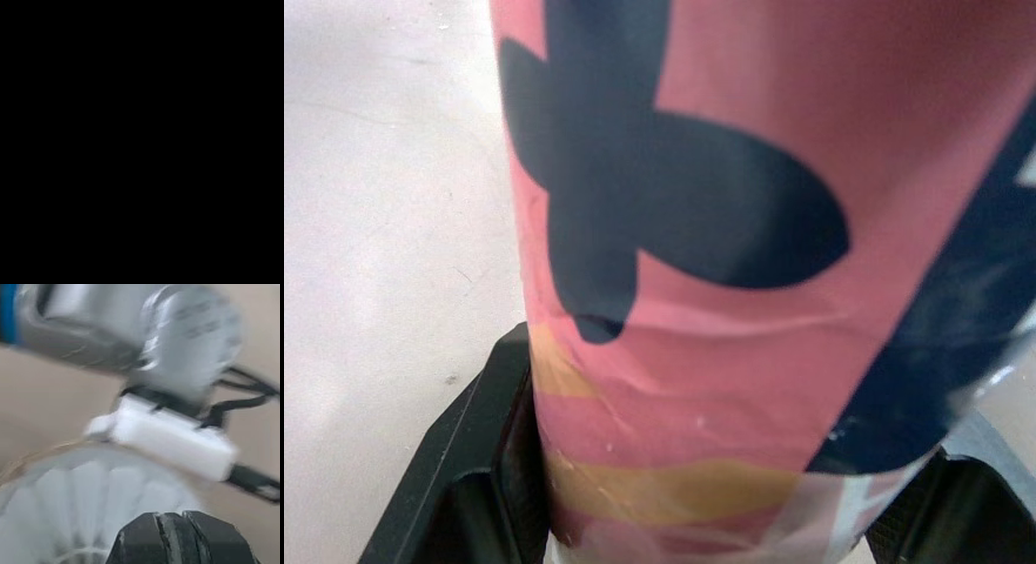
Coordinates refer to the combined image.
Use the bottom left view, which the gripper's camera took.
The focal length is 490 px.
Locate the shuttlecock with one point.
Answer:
(59, 545)

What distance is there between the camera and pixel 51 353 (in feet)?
0.914

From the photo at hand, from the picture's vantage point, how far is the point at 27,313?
0.265m

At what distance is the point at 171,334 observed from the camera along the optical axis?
260mm

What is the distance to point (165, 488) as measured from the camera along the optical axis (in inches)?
7.45

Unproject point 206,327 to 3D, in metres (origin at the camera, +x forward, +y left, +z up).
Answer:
(0.263, -0.034, 0.049)

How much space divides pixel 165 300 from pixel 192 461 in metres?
0.105

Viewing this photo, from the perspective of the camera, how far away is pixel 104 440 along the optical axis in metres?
0.191

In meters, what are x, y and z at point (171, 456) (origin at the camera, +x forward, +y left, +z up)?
(0.193, -0.012, -0.013)

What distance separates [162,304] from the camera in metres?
0.264

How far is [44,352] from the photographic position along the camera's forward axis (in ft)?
0.917

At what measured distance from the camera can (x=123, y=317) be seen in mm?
261
